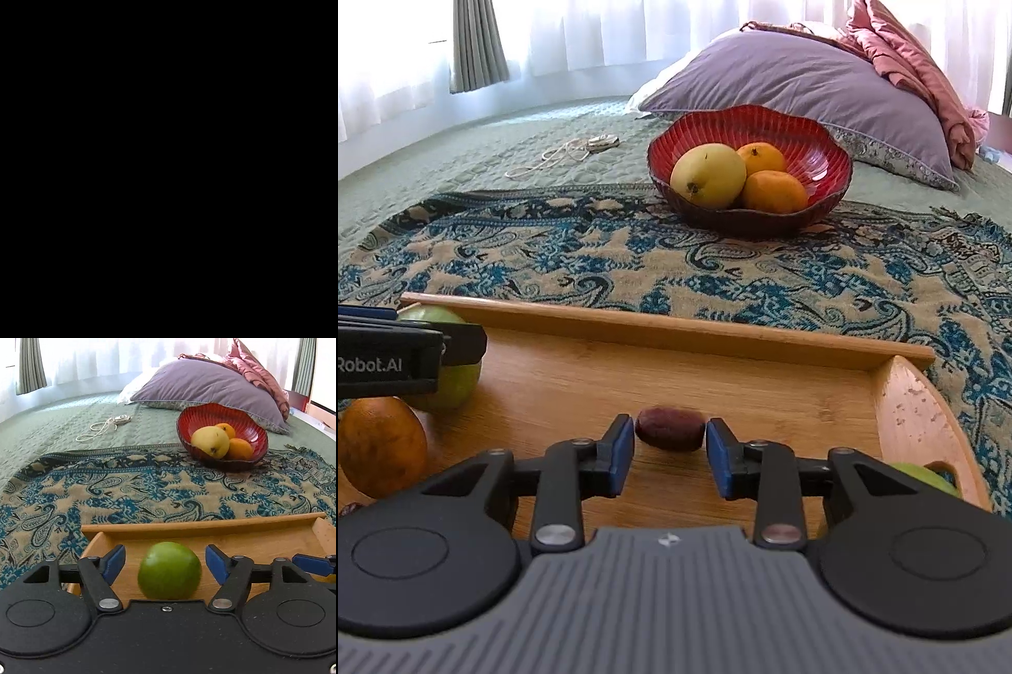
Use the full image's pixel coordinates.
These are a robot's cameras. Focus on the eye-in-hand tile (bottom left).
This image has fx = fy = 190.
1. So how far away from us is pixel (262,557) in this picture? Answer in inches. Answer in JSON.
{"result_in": 8.5}
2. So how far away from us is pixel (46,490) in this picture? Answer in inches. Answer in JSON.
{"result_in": 11.7}
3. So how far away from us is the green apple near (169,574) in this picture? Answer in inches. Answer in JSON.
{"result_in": 5.4}
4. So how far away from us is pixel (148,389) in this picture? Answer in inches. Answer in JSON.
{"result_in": 28.7}
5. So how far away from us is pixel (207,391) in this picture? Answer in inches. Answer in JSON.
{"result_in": 26.4}
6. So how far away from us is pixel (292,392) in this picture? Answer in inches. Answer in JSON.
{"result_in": 47.6}
